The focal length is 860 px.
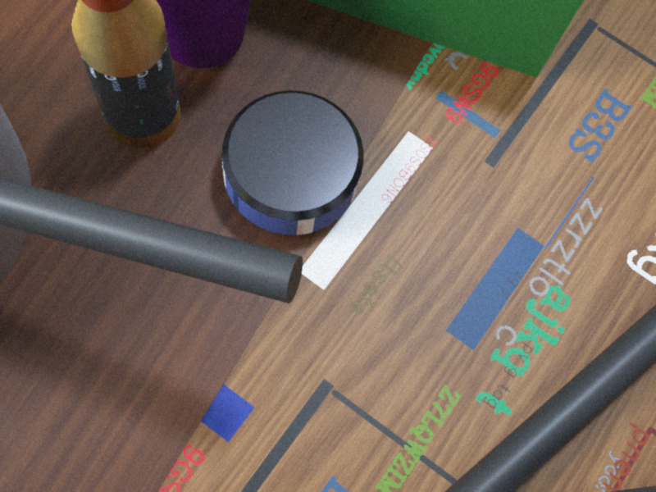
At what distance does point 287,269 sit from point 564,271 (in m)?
0.235

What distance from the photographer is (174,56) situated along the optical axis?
1.821 feet

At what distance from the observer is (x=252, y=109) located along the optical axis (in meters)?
0.516

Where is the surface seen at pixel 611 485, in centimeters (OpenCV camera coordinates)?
(16.4, 13.8, 49.7)

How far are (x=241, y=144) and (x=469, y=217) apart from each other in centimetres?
15.1

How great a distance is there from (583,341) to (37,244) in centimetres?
33.6

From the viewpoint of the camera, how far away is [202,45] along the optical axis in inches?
20.81

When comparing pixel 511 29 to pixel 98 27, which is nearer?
pixel 98 27

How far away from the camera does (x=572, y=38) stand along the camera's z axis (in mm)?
593

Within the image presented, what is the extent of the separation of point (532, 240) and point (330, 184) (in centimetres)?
13.7

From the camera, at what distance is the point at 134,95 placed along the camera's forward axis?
0.477 m

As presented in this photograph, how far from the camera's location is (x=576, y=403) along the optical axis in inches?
19.09

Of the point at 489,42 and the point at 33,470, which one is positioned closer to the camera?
the point at 33,470

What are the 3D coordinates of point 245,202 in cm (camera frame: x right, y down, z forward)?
(-4.8, -2.5, 50.2)

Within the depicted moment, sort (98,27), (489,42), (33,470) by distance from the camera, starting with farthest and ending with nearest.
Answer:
(489,42) → (33,470) → (98,27)

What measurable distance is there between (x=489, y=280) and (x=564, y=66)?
0.540ft

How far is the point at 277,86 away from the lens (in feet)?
1.844

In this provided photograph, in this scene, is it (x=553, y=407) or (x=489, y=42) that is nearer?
(x=553, y=407)

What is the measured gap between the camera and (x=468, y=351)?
0.516m

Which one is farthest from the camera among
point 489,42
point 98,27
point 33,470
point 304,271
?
point 489,42

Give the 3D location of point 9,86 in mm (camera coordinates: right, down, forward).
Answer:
(-203, -102, 547)

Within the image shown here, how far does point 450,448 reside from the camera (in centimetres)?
49.7

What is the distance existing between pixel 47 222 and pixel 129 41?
106 millimetres
